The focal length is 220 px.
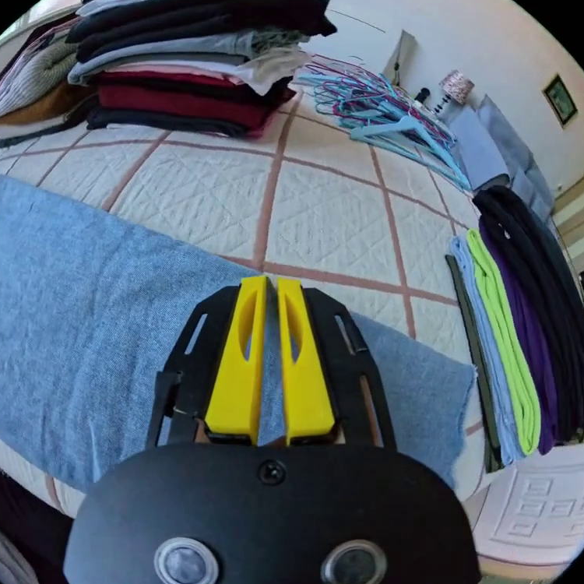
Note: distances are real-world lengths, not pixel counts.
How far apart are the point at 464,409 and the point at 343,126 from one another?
0.609 meters

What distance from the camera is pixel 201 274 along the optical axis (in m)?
0.185

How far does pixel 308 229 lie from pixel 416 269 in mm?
178

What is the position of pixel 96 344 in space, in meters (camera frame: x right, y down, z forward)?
(-0.167, 0.042, 0.138)

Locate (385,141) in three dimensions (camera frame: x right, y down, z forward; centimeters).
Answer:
(24.6, -39.4, 47.2)

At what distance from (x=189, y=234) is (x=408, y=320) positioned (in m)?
0.282

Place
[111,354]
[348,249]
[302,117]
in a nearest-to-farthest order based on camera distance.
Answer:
1. [111,354]
2. [348,249]
3. [302,117]

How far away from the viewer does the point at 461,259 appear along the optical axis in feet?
1.089

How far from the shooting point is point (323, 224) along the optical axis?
27.9cm

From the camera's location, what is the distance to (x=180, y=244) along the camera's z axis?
18.6cm

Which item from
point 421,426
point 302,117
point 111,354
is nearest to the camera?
point 111,354

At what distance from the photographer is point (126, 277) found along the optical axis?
0.166 m

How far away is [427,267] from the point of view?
1.036 feet

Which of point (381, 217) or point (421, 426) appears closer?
point (421, 426)

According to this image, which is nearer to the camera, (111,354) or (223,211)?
(111,354)

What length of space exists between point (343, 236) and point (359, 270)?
0.052 metres

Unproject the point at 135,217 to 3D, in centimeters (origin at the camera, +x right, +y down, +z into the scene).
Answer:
(-18.2, -9.1, 21.0)

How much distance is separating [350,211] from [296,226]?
0.100m

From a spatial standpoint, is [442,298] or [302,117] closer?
[442,298]

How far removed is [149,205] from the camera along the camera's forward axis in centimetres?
22.2

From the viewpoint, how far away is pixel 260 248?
23.6 centimetres

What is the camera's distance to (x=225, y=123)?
28.0 cm

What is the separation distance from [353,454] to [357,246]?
0.870 feet
